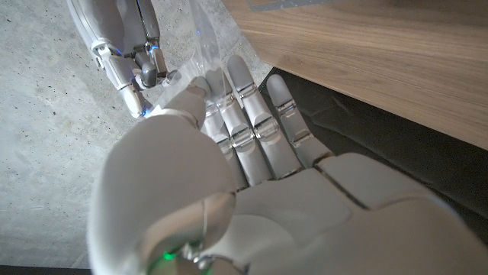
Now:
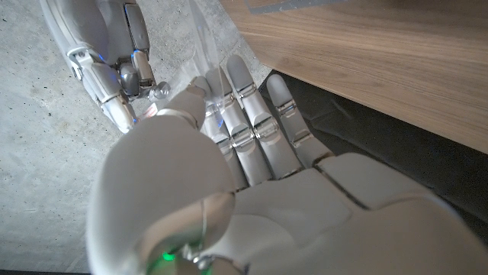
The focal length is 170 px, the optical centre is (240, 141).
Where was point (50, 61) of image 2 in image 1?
[54, 60]
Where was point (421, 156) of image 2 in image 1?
[420, 152]
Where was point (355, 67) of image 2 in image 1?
[355, 64]
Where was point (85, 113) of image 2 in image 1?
[88, 111]
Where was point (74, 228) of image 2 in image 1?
[79, 225]
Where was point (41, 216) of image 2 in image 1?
[47, 213]
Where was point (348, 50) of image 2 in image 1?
[349, 48]
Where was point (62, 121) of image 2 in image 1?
[66, 119]
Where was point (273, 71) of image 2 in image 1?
[274, 69]
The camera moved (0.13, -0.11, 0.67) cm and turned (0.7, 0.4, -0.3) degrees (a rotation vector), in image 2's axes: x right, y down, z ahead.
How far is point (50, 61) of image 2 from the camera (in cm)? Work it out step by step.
Same point in image 1: (54, 60)
Lens distortion: small, but non-square pixels can throw off triangulation
Estimated depth ≈ 56.4 cm
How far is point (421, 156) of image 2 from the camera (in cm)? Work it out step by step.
Same point in image 1: (420, 152)
Lens distortion: small
Corrected for the turn = (420, 152) rotated by (-0.7, -0.4, 0.3) degrees = (418, 155)
Disparity in x = 418 − 421 = -3 px, too small to triangulate
Estimated depth ≈ 31.2 cm
